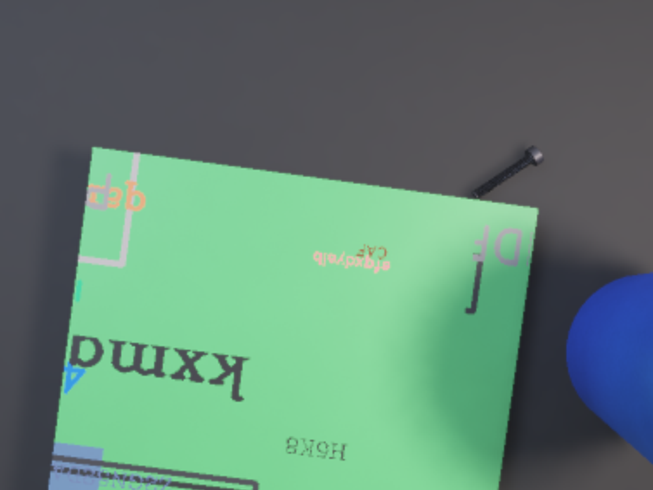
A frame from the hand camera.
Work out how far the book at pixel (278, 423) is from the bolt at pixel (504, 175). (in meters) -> Around 0.098m.
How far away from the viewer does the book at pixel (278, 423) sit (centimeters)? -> Close to 22.8cm.
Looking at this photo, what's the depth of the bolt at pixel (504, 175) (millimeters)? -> Roughly 249mm.
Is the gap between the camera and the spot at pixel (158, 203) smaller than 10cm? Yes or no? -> No.
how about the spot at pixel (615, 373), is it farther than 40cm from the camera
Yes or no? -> No.
